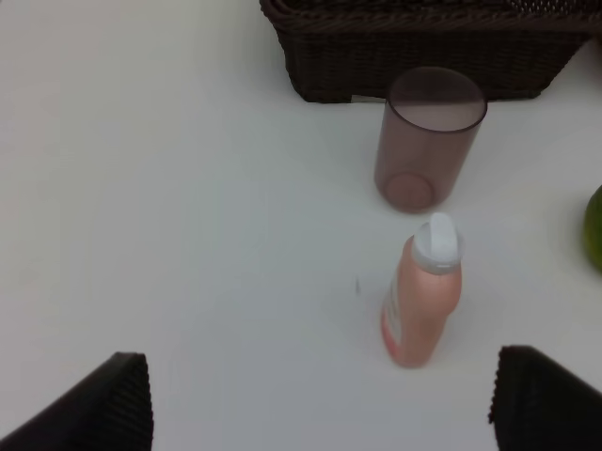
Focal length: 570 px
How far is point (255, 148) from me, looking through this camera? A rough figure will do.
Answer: 50 centimetres
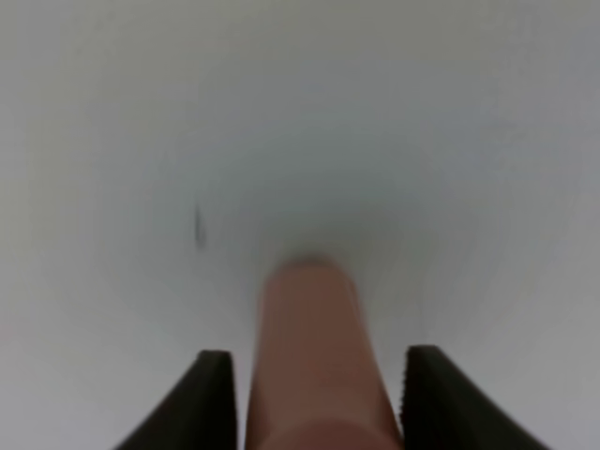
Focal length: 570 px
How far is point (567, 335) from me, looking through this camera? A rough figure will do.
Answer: 18 centimetres
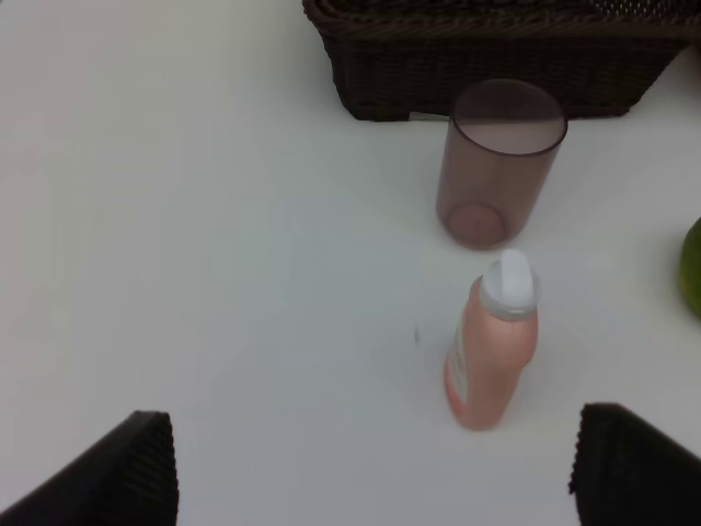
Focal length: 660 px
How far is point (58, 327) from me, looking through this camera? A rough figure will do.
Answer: 42 centimetres
